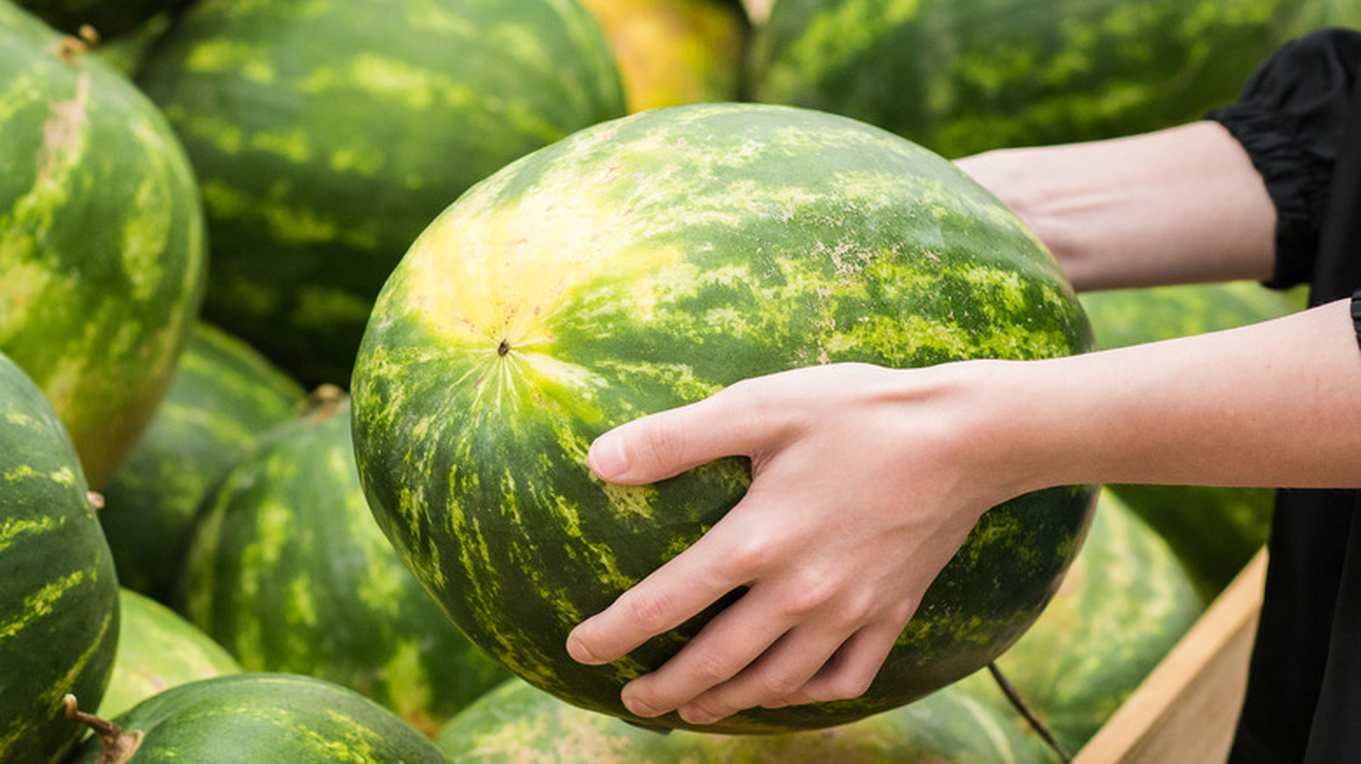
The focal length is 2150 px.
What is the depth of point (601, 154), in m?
0.828
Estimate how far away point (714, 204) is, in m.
0.799
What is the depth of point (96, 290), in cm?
105.4
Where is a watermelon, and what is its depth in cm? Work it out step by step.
Pixel: (672, 330)
Endpoints: (358, 440), (1070, 293)
Span in the image = √((1070 - 358)² + (440 - 293)²) = 727 px
Actual span ≈ 27.0 cm
Depth = focal length × actual span / span in the image = 2150 × 27.0 / 727 = 79.8 cm
